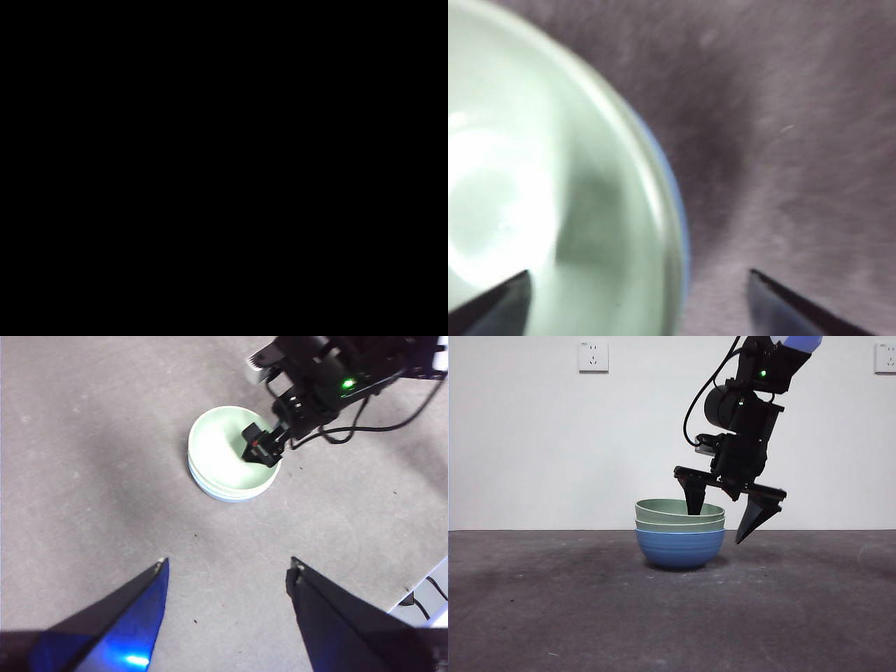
The top green bowl at [488, 214] appears at a camera distance of 15.7 cm.
Lining up the fingers on the top green bowl at [488, 214] means moving them 6.3 cm left and 1.1 cm up.
